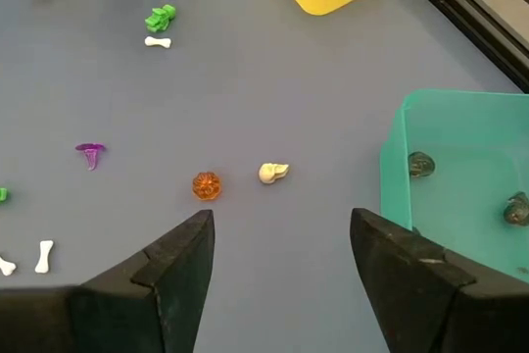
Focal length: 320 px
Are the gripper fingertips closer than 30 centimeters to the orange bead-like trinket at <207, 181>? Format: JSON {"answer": true}
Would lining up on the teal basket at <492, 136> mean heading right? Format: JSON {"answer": true}
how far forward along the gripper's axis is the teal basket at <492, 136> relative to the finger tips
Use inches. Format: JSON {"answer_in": 6.0}
